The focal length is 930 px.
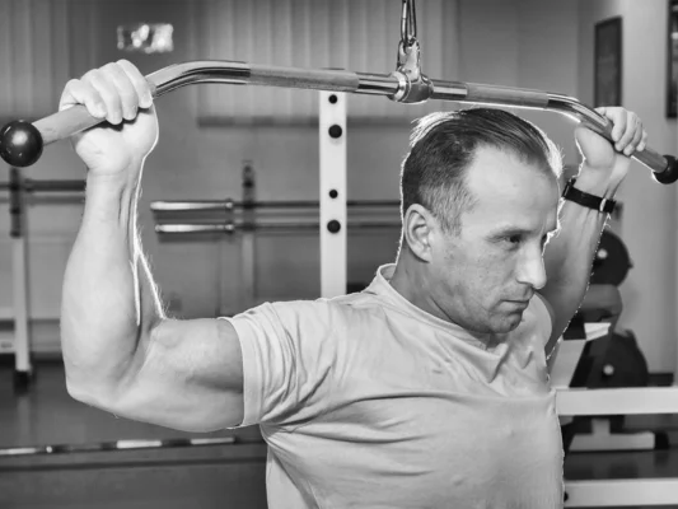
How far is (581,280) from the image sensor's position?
4.36 feet

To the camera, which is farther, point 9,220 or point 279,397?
point 9,220

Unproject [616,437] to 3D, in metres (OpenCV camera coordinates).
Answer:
(1.20, 0.79, 4.03)

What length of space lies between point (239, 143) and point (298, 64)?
639 millimetres

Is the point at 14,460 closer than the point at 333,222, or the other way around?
the point at 333,222

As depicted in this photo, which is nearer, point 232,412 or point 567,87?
point 232,412

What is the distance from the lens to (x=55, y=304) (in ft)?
20.1

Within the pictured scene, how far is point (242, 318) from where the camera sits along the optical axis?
0.93 meters

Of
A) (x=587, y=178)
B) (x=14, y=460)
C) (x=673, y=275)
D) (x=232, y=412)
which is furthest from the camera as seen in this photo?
(x=673, y=275)

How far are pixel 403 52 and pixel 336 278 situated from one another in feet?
5.68

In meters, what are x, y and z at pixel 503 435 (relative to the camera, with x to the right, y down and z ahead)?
(0.18, 0.20, 1.02)

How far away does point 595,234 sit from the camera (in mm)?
1358

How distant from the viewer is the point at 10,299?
19.9 ft

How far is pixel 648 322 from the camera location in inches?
205

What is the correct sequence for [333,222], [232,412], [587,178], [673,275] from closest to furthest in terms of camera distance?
1. [232,412]
2. [587,178]
3. [333,222]
4. [673,275]

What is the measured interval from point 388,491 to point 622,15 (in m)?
4.64

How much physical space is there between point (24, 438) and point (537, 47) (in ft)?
12.7

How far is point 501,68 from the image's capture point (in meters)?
6.06

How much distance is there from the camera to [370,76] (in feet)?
3.48

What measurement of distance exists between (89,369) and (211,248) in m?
5.30

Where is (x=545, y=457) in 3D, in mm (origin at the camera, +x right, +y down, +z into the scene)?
(234, 230, 1058)

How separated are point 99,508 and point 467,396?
256 cm

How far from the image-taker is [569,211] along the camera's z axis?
1.36 m
